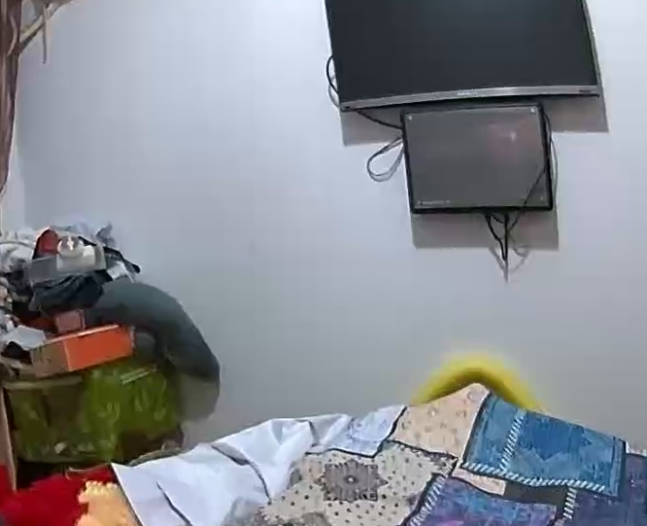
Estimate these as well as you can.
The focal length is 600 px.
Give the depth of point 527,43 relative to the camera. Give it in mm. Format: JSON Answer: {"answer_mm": 1538}
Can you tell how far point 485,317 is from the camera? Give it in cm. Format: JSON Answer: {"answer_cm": 170.7}
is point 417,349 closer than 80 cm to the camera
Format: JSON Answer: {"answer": false}
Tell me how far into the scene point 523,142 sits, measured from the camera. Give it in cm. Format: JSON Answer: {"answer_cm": 155.4}
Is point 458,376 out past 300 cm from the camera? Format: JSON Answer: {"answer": false}
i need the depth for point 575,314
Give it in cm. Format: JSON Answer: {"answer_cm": 160.9}
